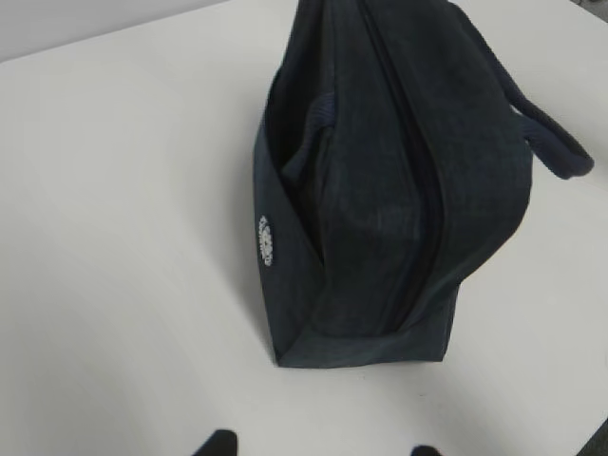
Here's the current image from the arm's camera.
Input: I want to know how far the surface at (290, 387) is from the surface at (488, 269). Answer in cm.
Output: I'd say 19.2 cm.
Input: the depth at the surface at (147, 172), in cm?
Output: Depth: 40.7 cm.
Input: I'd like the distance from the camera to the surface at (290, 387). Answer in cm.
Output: I'd estimate 33.9 cm.
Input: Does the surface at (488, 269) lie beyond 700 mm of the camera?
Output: No
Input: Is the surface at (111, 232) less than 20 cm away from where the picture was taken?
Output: No
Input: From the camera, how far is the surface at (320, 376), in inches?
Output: It's 13.4 in away.
